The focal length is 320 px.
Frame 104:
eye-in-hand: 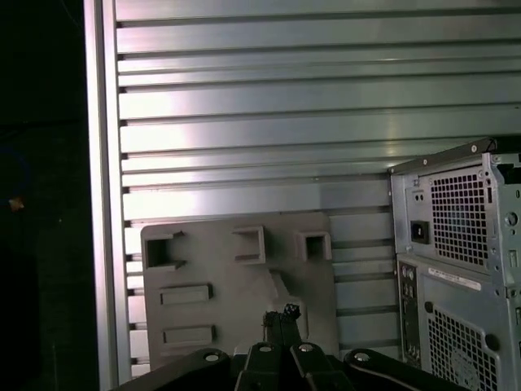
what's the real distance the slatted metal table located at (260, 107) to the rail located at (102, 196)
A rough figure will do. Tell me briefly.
I'd say 22 centimetres.
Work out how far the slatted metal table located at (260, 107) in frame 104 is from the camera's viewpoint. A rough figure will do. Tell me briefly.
The slatted metal table located at (260, 107) in frame 104 sits about 39 centimetres away.
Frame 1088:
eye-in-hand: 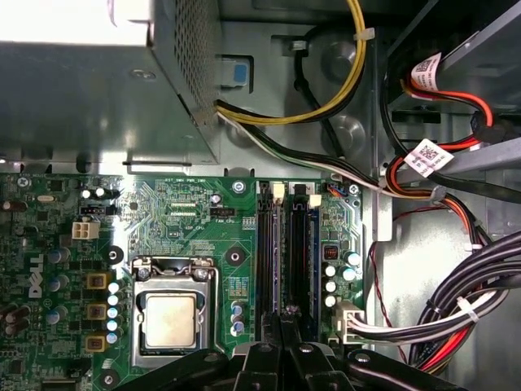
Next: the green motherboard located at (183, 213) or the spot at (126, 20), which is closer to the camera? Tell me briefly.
The spot at (126, 20) is the nearer one.
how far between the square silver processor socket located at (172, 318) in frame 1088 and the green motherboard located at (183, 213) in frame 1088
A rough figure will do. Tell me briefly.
That's roughly 6 centimetres.
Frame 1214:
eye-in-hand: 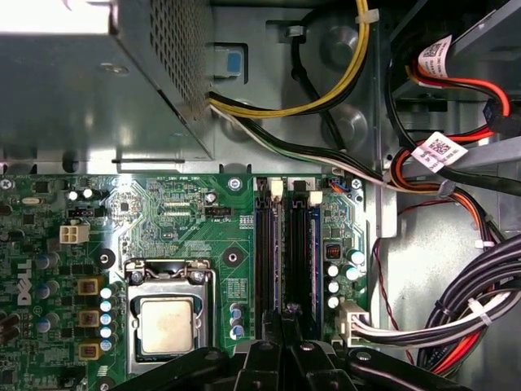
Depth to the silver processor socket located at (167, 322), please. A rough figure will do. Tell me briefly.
The silver processor socket located at (167, 322) sits about 18 centimetres away.
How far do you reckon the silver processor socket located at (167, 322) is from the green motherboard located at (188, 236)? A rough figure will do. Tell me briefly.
Approximately 5 centimetres.
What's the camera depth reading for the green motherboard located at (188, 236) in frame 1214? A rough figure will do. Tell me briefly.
19 centimetres or so.
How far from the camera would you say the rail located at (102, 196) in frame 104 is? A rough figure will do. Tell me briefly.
Roughly 38 centimetres from the viewpoint.
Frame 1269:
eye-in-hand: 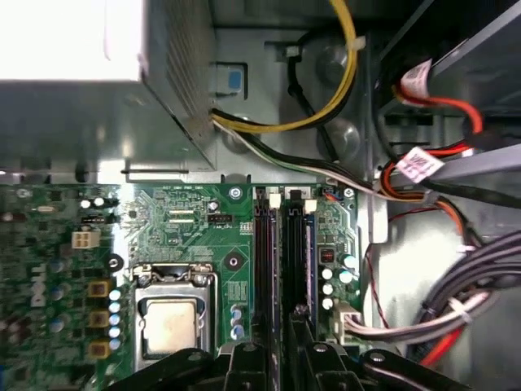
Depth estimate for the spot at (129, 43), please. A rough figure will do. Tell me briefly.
6 centimetres from the camera.
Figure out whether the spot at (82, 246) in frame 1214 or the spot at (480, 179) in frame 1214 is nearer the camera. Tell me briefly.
The spot at (480, 179) in frame 1214 is nearer the lens.
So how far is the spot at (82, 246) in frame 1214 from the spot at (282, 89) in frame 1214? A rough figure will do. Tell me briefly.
Looks like 15 centimetres.
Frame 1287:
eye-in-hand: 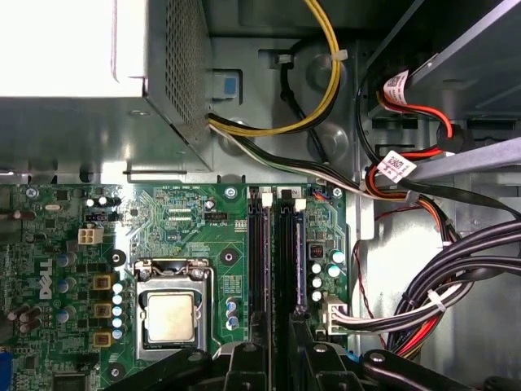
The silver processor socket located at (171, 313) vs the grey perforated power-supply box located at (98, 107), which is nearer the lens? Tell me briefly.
The grey perforated power-supply box is nearer.
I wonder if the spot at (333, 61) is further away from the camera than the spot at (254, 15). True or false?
False.
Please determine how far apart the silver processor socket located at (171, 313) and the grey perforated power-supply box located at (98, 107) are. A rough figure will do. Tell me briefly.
About 16 centimetres.
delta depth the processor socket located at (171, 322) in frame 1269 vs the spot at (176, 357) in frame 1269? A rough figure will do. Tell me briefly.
It's 9 centimetres deeper.
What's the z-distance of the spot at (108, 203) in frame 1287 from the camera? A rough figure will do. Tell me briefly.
The spot at (108, 203) in frame 1287 sits about 21 centimetres away.
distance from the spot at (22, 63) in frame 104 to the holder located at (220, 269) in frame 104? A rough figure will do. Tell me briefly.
Around 135 centimetres, point to point.
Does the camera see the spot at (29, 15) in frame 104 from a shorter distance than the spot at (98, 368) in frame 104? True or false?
False.
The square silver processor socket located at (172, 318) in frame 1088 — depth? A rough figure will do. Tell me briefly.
The depth is 19 centimetres.
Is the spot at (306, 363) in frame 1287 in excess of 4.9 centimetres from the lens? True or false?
True.
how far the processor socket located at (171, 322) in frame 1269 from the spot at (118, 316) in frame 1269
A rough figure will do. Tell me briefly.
Close to 3 centimetres.
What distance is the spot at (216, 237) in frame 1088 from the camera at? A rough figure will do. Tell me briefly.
The camera is 20 centimetres from the spot at (216, 237) in frame 1088.
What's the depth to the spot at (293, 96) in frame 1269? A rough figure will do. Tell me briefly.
Around 22 centimetres.
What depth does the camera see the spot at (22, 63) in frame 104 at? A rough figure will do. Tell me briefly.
Approximately 122 centimetres.
